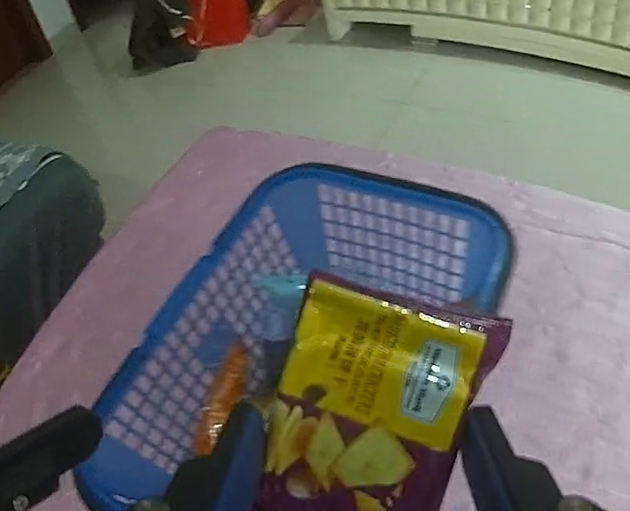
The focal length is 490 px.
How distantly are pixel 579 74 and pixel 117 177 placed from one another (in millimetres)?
1489

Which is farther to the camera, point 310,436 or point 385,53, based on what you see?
point 385,53

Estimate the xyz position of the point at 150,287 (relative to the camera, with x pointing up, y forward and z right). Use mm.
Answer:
(-31, 477, -167)

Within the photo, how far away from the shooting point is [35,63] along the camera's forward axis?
96.03 inches

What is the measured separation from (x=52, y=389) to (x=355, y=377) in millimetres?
415

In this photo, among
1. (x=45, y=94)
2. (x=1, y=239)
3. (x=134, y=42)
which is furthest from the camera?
(x=45, y=94)

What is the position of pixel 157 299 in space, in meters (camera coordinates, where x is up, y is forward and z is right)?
(-0.042, 0.465, -0.155)

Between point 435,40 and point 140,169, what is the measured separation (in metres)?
1.079

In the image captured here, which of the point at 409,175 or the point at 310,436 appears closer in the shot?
the point at 310,436

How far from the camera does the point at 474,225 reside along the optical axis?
0.299 metres

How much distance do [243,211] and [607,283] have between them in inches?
12.34

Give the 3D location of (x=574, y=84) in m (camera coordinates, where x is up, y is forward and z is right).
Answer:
(0.547, 1.305, 0.786)

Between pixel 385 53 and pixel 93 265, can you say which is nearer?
pixel 93 265

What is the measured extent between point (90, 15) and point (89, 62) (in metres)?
0.977

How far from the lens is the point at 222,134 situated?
2.064 ft

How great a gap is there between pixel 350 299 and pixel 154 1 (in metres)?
1.898

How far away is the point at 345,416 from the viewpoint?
4.47 inches

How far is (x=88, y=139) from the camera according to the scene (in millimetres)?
1622

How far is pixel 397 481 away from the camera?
0.106 metres

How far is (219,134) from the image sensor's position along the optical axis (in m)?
0.631

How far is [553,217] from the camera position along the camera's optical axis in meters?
0.437

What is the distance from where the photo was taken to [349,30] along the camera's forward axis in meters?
1.732

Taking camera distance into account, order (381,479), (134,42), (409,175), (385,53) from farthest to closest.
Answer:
(134,42)
(385,53)
(409,175)
(381,479)
